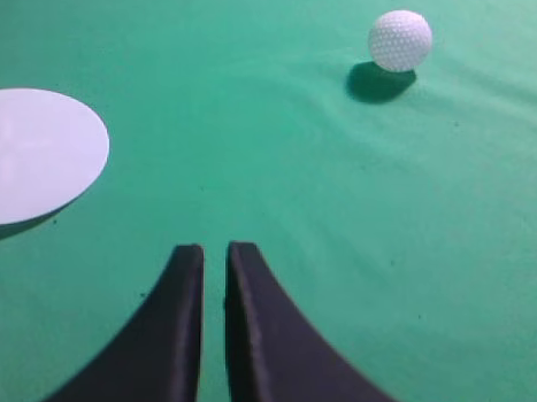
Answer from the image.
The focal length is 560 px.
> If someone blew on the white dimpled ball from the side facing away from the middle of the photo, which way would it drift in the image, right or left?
left
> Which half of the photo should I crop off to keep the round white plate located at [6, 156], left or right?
right
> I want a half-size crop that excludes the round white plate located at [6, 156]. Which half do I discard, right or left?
left
